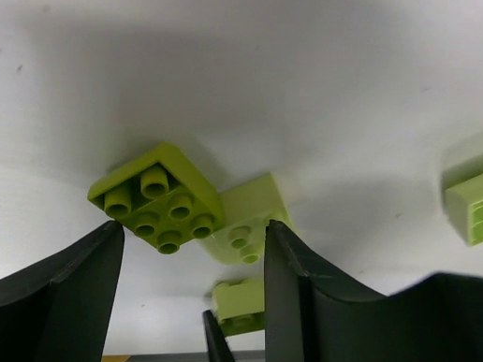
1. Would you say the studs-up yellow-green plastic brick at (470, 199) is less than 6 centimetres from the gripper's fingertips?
No
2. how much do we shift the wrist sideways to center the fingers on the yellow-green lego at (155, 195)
0.7 centimetres left to line up with the yellow-green lego at (155, 195).
